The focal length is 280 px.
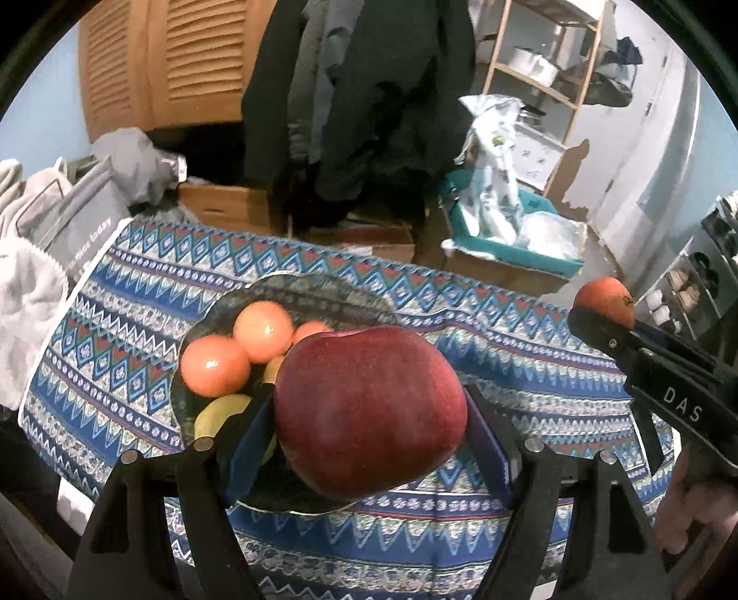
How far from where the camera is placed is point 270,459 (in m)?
0.212

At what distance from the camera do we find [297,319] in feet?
1.042

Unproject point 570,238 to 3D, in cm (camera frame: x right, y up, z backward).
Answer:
(47.6, 16.9, -52.0)

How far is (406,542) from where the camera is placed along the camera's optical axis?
7.45 inches

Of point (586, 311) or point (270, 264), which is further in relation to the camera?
point (270, 264)

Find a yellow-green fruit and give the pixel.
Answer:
(222,413)

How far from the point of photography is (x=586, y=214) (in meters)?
1.452

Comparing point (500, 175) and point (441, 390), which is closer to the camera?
point (441, 390)

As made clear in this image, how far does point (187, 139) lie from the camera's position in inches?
25.71

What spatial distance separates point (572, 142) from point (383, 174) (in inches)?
56.61

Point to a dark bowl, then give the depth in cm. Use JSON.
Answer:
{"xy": [323, 289], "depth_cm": 32.2}

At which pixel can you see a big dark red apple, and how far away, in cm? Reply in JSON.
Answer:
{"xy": [369, 411], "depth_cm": 7.4}

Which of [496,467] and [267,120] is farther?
[267,120]

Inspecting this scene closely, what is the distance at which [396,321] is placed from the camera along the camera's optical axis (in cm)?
28.5

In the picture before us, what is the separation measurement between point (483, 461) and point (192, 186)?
93.0 cm

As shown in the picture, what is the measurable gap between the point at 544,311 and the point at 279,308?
372 millimetres

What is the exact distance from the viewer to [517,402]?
296mm

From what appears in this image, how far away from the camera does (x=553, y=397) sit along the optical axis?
312 millimetres

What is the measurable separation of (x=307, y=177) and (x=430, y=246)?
33.0 centimetres

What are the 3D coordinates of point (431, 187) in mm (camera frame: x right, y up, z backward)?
(149, 289, -604)
